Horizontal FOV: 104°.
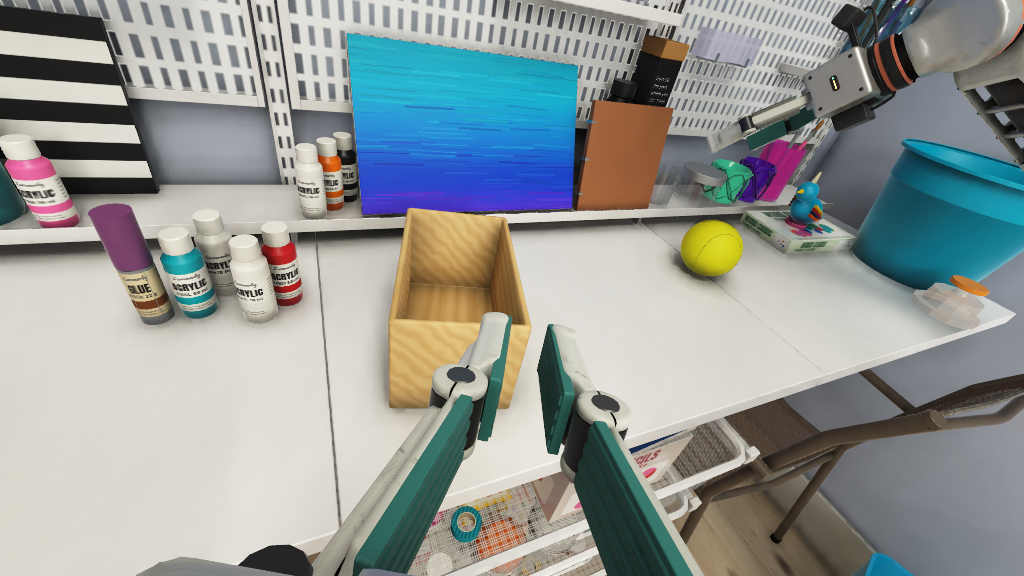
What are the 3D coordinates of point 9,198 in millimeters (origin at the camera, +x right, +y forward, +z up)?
(-556, 449, 99)

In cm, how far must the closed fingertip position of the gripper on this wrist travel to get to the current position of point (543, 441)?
25.7

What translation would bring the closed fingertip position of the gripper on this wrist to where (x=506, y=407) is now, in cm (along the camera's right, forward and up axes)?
(-1.1, 24.5, -9.2)

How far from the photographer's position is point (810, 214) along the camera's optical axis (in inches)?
33.66

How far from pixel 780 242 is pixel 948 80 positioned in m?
0.578

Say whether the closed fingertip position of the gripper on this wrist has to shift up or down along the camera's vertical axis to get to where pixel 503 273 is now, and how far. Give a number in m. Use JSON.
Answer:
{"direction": "up", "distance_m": 0.047}

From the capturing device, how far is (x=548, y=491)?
65.5cm

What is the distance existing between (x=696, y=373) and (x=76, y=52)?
0.805m

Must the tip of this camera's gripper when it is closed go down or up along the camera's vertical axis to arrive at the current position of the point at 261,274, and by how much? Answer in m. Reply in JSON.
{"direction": "up", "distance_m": 0.044}

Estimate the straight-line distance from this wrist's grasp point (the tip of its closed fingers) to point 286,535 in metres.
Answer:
0.260

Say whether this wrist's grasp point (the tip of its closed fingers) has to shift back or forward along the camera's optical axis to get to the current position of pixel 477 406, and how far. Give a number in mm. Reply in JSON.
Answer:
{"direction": "back", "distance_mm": 49}

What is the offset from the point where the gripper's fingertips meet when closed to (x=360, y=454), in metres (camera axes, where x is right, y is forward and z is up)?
(-0.137, 0.184, -0.115)

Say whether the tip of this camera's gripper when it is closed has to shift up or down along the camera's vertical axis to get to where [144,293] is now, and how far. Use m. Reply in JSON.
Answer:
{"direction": "up", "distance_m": 0.025}

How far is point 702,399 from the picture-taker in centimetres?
47.7

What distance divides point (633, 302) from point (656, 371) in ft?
0.445

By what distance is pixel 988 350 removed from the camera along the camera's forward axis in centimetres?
91.0

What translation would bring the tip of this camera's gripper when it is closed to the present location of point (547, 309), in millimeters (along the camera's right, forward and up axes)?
(44, 389, 1)

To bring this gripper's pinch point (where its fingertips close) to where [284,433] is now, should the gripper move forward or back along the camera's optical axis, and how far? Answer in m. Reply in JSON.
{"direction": "forward", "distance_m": 0.186}

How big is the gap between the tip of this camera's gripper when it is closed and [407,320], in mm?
184

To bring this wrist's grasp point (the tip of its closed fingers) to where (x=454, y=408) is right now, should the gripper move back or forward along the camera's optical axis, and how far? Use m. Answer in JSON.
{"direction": "back", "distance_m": 0.061}
